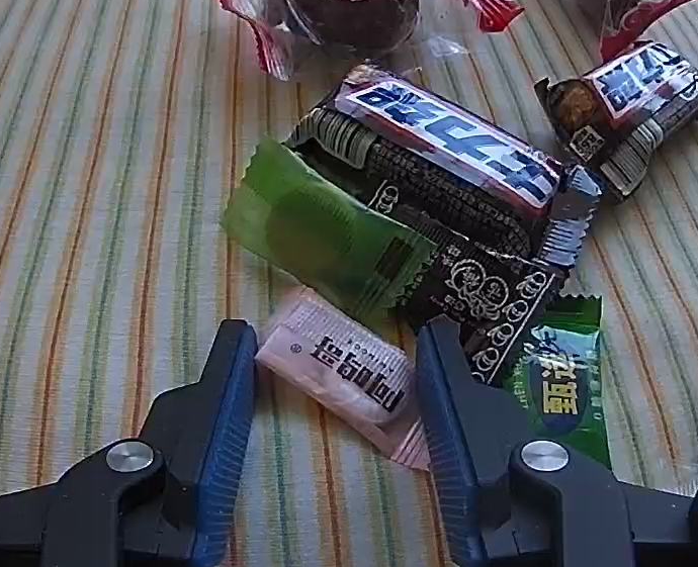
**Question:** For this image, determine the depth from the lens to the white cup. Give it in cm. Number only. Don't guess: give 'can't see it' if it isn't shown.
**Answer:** can't see it

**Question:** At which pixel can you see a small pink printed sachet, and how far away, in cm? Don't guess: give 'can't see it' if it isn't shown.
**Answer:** (345, 379), 12.1 centimetres

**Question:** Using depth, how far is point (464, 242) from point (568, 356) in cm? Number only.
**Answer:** 3.4

